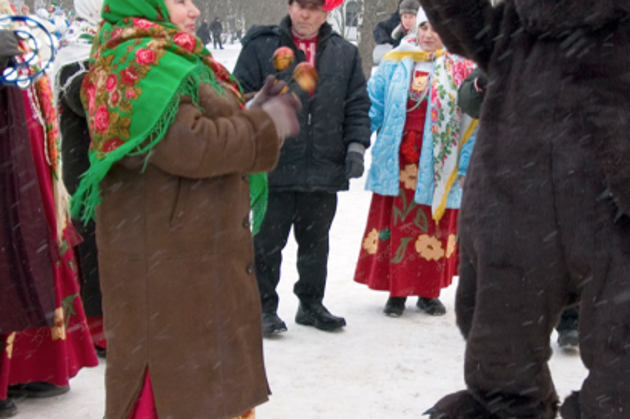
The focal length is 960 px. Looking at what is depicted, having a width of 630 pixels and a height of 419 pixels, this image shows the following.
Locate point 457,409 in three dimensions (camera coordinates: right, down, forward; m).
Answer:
(0.57, 0.80, 3.82)

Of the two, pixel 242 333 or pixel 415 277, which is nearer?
pixel 242 333

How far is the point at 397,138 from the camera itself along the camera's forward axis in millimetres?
5522

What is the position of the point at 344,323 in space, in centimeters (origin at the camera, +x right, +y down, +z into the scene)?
(17, 65, 547)

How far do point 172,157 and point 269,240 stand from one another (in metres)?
2.47

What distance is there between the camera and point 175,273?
9.84 ft

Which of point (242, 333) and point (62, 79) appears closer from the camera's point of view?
point (242, 333)

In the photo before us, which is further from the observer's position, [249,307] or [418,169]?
[418,169]

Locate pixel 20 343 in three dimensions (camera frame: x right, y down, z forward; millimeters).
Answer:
(-1264, 578, 4301)

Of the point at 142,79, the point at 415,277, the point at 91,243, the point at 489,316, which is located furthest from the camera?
the point at 415,277

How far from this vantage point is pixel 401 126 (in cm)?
552

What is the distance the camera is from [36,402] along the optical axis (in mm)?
4311

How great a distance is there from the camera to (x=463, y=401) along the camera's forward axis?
383cm

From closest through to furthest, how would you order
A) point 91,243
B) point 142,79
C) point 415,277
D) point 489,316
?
1. point 142,79
2. point 489,316
3. point 91,243
4. point 415,277

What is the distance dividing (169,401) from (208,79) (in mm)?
996

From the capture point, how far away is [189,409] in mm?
3024

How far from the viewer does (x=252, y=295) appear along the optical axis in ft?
10.5

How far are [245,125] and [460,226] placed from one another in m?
1.10

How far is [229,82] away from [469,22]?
1.00 meters

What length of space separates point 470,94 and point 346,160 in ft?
4.86

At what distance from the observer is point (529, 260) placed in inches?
133

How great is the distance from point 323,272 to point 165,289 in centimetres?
258

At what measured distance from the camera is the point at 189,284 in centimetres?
302
